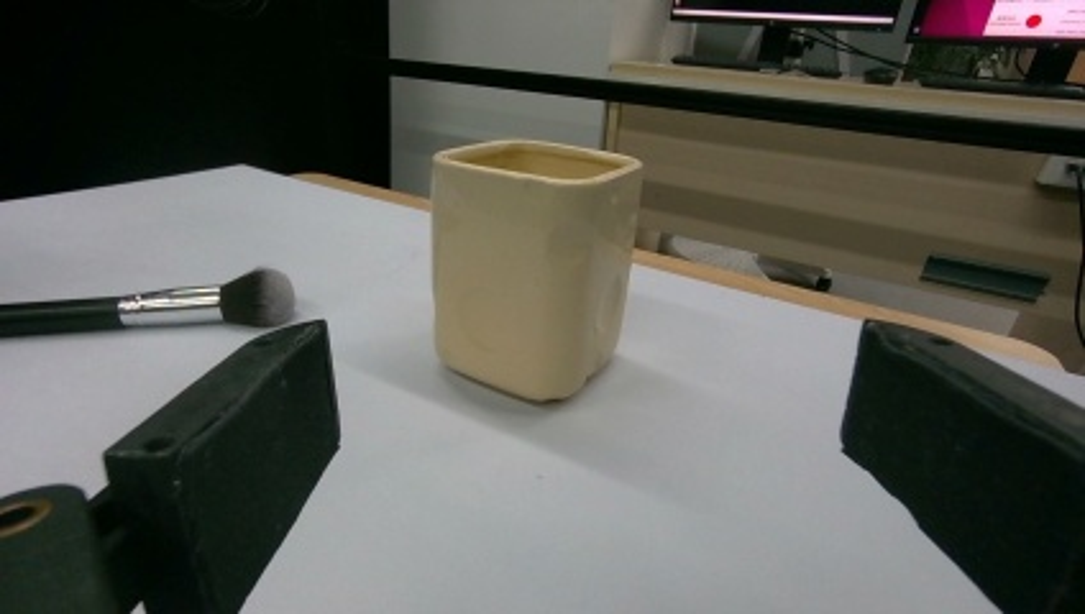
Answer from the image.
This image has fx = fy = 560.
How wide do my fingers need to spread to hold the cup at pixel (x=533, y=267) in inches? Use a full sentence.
Side to side, the width of the cup at pixel (x=533, y=267) is about 3.8 in.
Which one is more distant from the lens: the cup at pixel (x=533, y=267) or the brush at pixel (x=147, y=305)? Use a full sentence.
Of the cup at pixel (x=533, y=267) and the brush at pixel (x=147, y=305), the more remote from the camera is the brush.
